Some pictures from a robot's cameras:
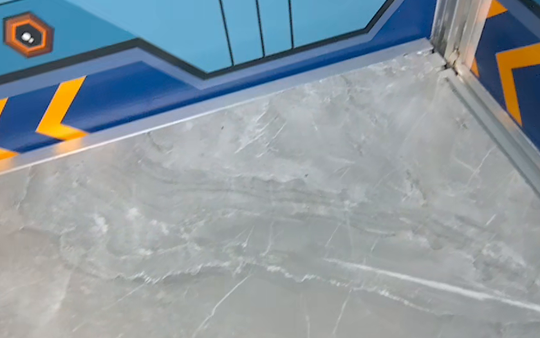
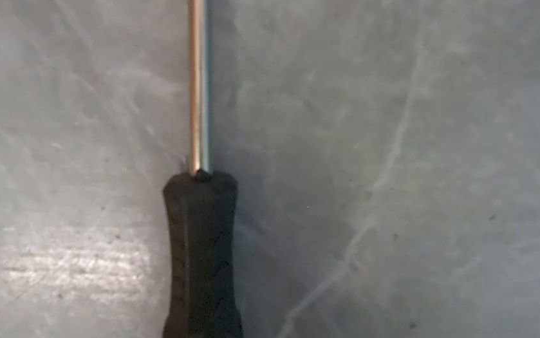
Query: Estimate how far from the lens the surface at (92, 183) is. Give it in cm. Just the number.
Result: 9.7
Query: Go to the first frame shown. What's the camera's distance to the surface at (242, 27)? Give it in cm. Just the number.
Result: 46.5
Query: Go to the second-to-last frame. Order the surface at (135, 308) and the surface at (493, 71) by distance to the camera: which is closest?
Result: surface at (135, 308)
